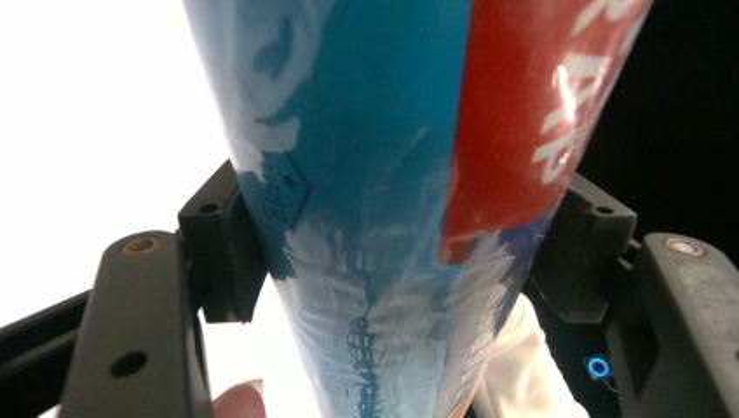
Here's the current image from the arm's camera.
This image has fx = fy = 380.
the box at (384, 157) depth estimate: 6 centimeters.
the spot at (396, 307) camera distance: 8 centimeters.
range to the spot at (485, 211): 6 centimeters.
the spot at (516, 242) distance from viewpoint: 7 centimeters.
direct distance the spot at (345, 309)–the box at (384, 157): 4 centimeters.
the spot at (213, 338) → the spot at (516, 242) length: 24 centimeters.
